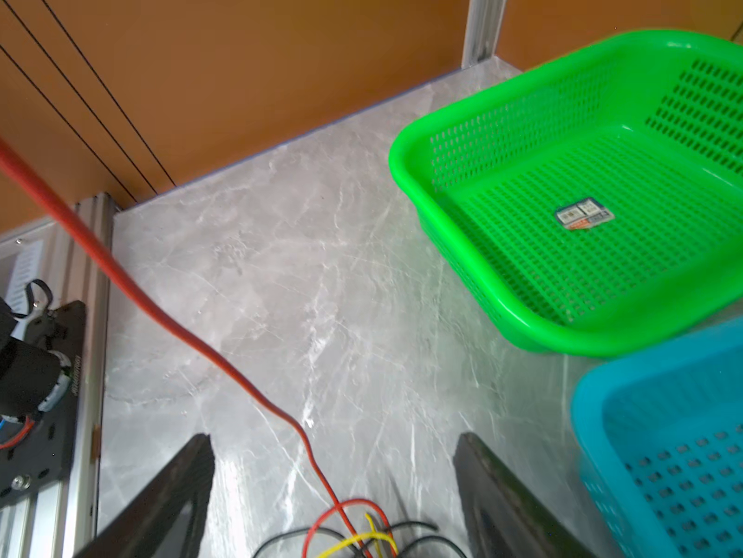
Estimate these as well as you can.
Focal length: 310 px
Judged by distance to the camera, the teal basket at column 685, row 413 versus the small sticker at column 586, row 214 is closer.
Horizontal centring requires the small sticker to move toward the left.
The vertical direction in the picture that takes the teal basket at column 685, row 413 to the small sticker is up.
Horizontally, the teal basket at column 685, row 413 falls on this side of the gripper in the photo: right
